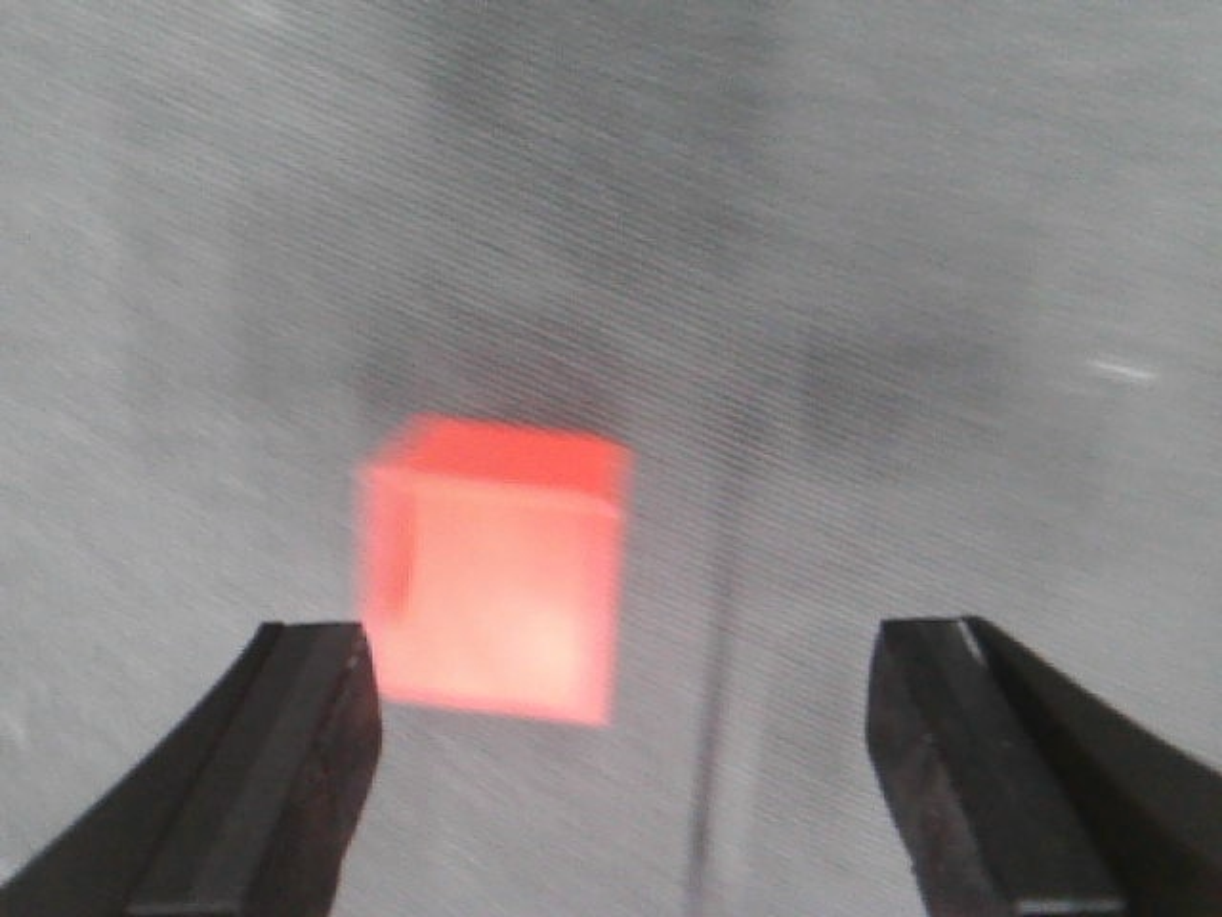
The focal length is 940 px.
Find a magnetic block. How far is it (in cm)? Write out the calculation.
Pixel: (493, 520)
Opposite edges: (478, 710), (498, 424)
Size in the image = sqrt((498 - 478)^2 + (710 - 424)^2) = 287 px
Physical size ≈ 4.6 cm
Distance from the camera = focal length * physical size / size in the image = 940 * 4.6 / 287 = 15.1 cm
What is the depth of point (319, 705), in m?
0.094
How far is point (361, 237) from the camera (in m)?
0.156
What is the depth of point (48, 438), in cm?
16.8
